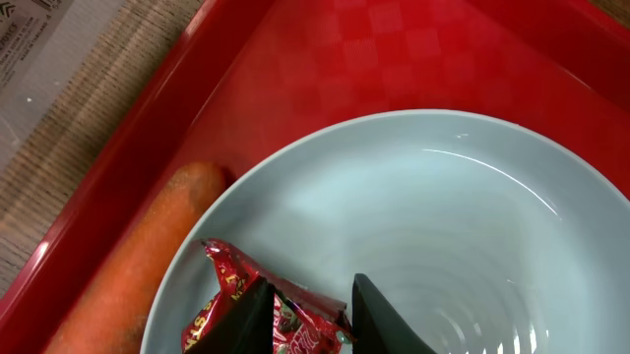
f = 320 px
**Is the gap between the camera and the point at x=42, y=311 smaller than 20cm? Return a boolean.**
true

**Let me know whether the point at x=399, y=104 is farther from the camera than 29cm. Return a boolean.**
false

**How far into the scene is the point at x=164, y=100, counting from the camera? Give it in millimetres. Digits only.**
109

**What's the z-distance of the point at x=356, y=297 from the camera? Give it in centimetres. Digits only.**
8.5

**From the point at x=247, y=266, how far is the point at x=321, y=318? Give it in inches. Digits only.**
1.1

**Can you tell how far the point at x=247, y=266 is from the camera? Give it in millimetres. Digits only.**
100

